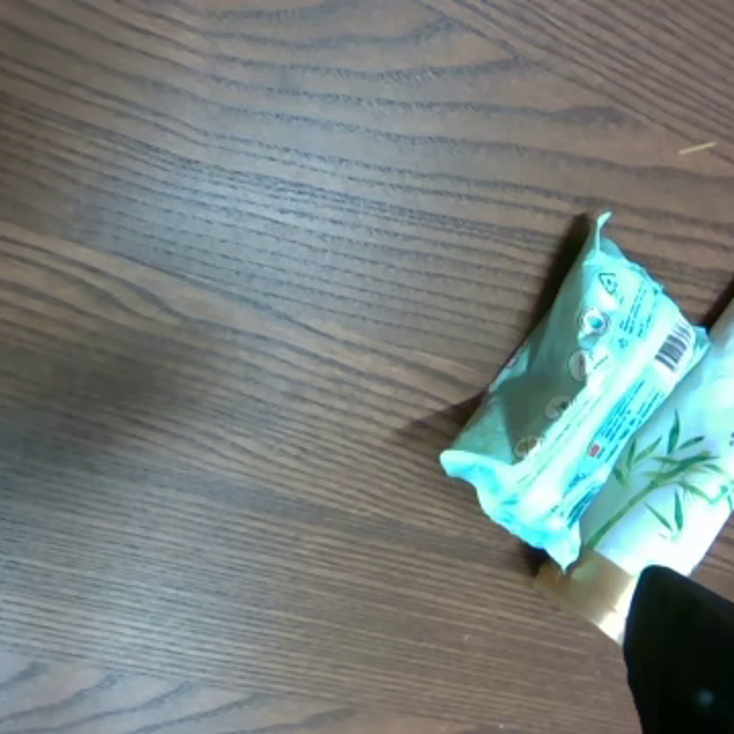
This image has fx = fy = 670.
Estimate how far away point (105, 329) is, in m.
0.240
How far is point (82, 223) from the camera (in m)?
0.230
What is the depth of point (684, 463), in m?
0.292
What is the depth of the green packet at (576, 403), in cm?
27.5
